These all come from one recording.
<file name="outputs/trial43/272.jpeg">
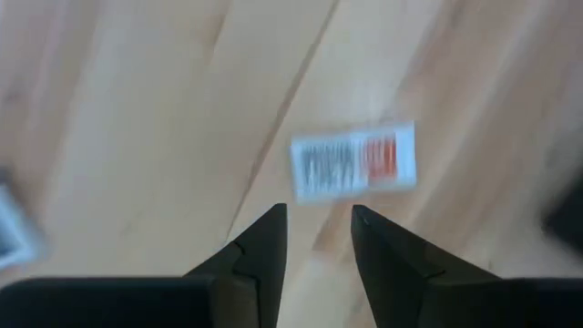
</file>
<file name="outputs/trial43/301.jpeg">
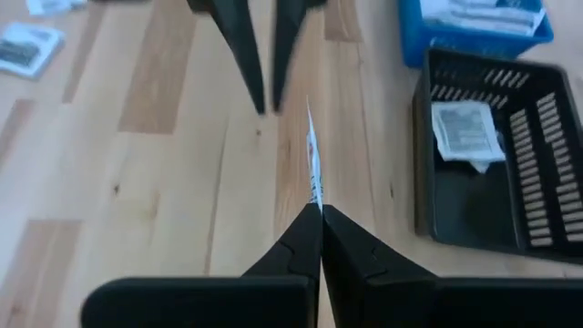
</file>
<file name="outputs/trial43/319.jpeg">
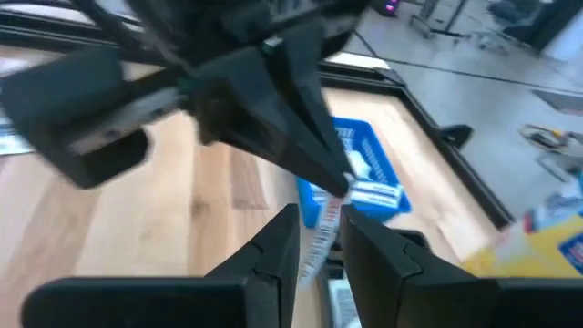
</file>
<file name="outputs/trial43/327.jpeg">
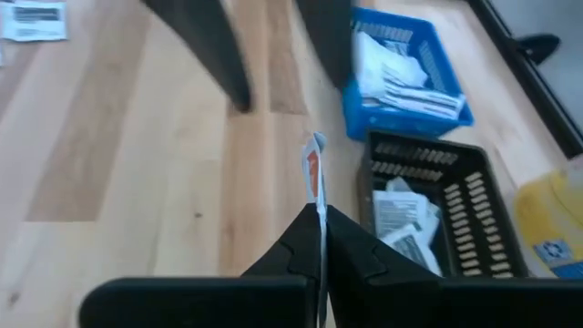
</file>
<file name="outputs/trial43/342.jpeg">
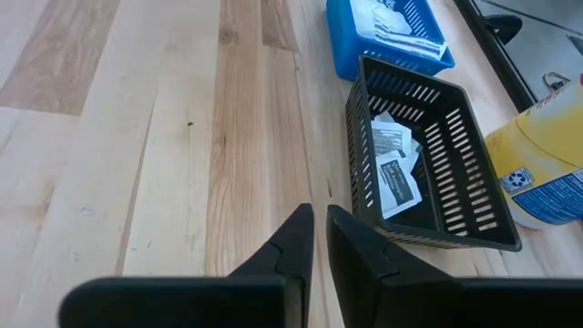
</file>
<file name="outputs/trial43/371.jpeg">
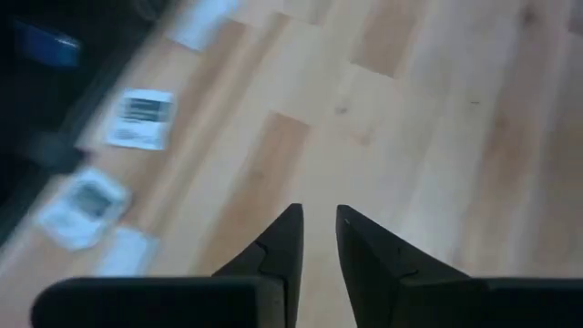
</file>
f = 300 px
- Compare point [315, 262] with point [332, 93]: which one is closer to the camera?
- In the depth comparison of point [315, 262] and point [332, 93], the closer one is point [315, 262].
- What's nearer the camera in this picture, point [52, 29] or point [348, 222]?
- Depth-wise, of point [52, 29] and point [348, 222], the nearer is point [348, 222].
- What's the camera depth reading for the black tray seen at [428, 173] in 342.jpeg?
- The distance from the camera to the black tray seen at [428, 173] in 342.jpeg is 27cm.
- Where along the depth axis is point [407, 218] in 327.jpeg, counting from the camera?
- From where the picture was taken, point [407, 218] in 327.jpeg is about 24cm away.
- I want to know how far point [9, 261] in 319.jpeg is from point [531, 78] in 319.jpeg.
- The distance of point [9, 261] in 319.jpeg from point [531, 78] in 319.jpeg is about 539cm.
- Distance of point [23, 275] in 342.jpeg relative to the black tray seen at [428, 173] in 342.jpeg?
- Between the black tray seen at [428, 173] in 342.jpeg and point [23, 275] in 342.jpeg, the distance is 29cm.
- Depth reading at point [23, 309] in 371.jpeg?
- Point [23, 309] in 371.jpeg lies at roughly 22cm from the camera.
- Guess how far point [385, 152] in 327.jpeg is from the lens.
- Point [385, 152] in 327.jpeg lies at roughly 25cm from the camera.
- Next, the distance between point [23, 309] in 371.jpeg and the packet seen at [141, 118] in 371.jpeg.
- The Euclidean distance from point [23, 309] in 371.jpeg to the packet seen at [141, 118] in 371.jpeg measures 17cm.
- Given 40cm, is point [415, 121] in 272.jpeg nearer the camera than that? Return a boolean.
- True
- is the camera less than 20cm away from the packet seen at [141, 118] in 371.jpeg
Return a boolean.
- False
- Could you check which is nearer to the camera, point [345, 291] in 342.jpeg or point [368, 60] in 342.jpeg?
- The nearer to the camera, of point [345, 291] in 342.jpeg and point [368, 60] in 342.jpeg, is point [345, 291] in 342.jpeg.
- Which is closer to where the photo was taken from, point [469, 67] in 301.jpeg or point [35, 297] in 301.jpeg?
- Of the two, point [469, 67] in 301.jpeg and point [35, 297] in 301.jpeg, the one nearest the camera is point [35, 297] in 301.jpeg.
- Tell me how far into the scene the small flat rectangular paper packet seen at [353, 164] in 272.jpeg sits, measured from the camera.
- The small flat rectangular paper packet seen at [353, 164] in 272.jpeg sits 15cm from the camera.
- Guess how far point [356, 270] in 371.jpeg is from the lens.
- Relative to the camera, point [356, 270] in 371.jpeg sits at a depth of 8cm.
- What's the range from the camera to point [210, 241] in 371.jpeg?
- Point [210, 241] in 371.jpeg is at a depth of 23cm.
